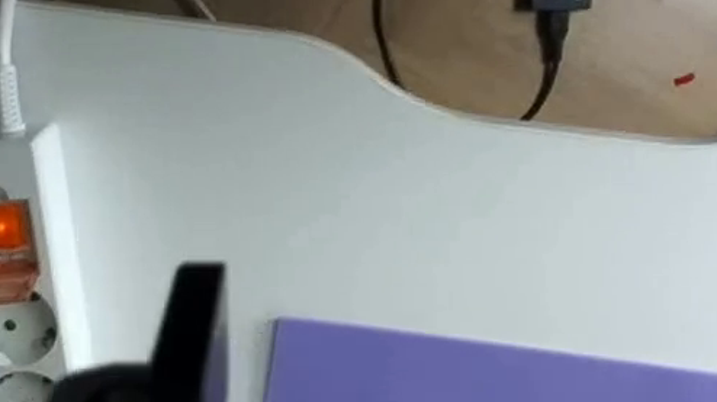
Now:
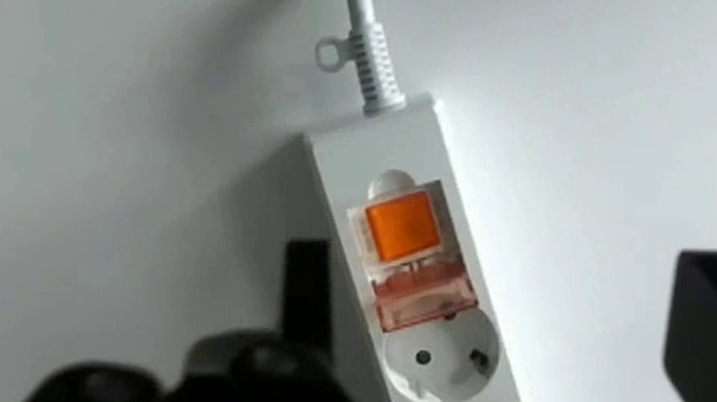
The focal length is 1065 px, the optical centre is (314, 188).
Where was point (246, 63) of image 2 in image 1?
out of view
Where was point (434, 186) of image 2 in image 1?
[23, 202]
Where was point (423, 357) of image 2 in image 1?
[9, 325]
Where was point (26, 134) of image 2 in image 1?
out of view
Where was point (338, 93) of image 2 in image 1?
out of view
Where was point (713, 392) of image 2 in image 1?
on the gripper
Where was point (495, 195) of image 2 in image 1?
[95, 209]
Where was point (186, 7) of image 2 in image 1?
out of view
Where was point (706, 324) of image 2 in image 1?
on the gripper
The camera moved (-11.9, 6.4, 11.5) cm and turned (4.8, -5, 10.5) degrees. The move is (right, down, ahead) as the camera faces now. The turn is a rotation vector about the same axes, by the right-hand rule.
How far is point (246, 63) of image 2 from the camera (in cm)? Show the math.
Same point in image 1: out of view, so can't triangulate
Estimated depth ~ 38.6 cm
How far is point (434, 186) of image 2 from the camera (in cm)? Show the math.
Same point in image 1: (23, 202)
Lens distortion: small
Without the rotation = (23, 202) rotated by (-4.8, 5, -10.5) degrees = (134, 334)
Shift in x = 134 - 434 = -300 px
Pixels from centre = 134 - 314 = -180 px
Depth = (focal length * move right - pixels from centre * move ahead) / shift = (1065 * (-11.9) - (-180) * 11.5) / (-300) = (-12673.5 - (-2070)) / (-300) = -10603.5 / (-300) = 35.3 cm
